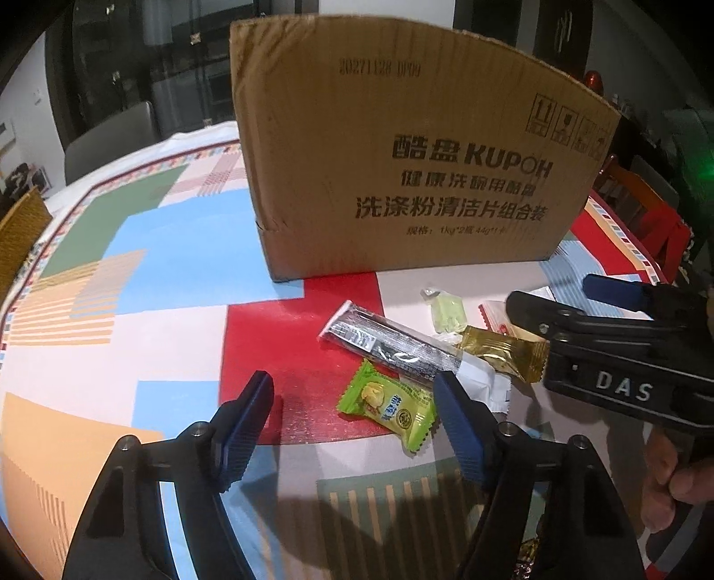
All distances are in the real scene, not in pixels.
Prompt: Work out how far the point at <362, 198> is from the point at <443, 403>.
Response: 10.2 centimetres

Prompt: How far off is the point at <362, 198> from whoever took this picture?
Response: 12.9 centimetres

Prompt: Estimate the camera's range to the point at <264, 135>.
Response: 9.3 centimetres

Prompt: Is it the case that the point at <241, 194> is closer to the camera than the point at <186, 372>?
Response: no

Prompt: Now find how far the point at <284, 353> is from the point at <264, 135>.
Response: 10.8 centimetres

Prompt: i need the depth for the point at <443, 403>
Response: 10.2 centimetres

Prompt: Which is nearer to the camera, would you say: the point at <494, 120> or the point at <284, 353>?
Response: the point at <494, 120>

